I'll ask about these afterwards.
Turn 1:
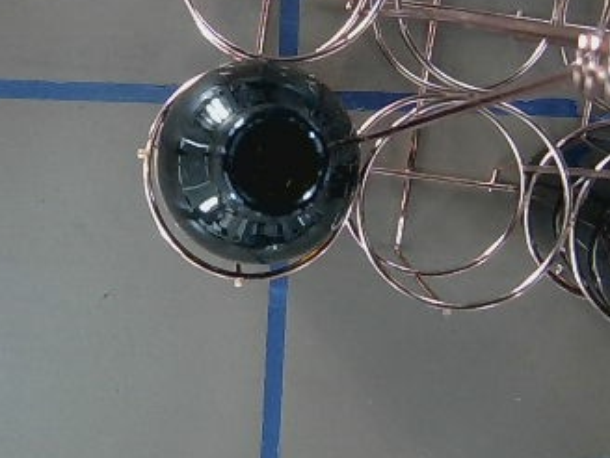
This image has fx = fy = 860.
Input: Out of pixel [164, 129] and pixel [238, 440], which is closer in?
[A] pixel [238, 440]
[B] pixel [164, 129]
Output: B
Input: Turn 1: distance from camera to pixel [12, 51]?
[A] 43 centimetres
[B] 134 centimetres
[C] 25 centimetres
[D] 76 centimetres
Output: A
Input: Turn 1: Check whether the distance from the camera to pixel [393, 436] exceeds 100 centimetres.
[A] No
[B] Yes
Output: A
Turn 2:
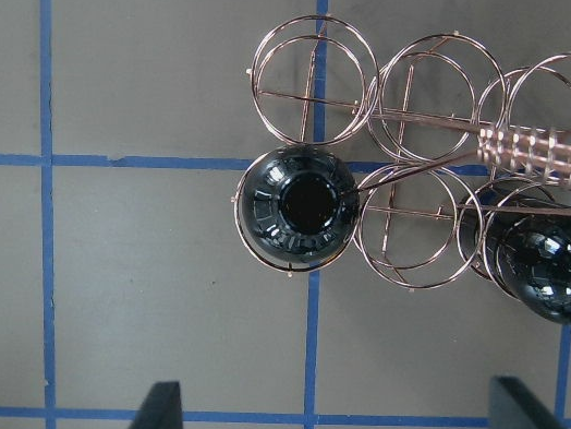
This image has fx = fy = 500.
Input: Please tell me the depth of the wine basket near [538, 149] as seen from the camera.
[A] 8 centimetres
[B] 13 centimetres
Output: B
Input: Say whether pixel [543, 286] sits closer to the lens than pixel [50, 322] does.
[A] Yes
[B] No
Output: A
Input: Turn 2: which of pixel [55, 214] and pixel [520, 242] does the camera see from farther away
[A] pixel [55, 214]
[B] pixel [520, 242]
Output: A
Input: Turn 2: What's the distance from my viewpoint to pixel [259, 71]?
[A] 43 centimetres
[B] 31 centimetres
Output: A
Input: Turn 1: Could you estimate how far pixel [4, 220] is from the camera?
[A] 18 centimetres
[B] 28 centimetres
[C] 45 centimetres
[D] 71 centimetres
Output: C
